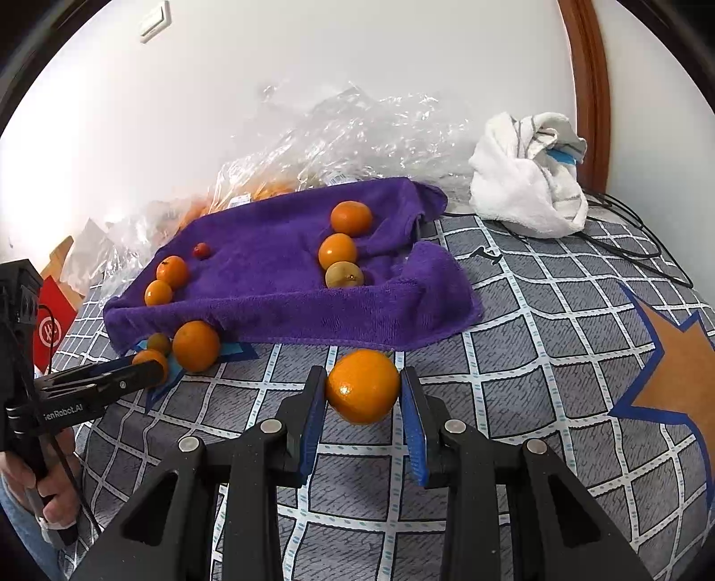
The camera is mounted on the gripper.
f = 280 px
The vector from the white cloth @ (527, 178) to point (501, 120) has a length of 0.116 m.
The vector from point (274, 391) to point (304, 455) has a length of 0.101 m.
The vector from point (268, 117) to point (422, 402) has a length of 0.492 m.
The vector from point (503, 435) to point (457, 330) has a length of 0.074 m.
